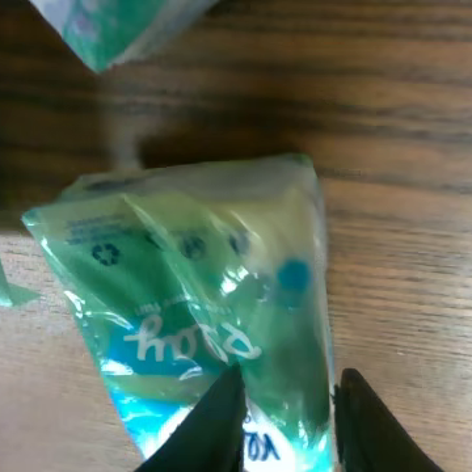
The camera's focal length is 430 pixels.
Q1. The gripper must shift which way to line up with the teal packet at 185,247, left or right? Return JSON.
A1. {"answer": "left"}

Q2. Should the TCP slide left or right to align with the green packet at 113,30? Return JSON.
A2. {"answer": "left"}

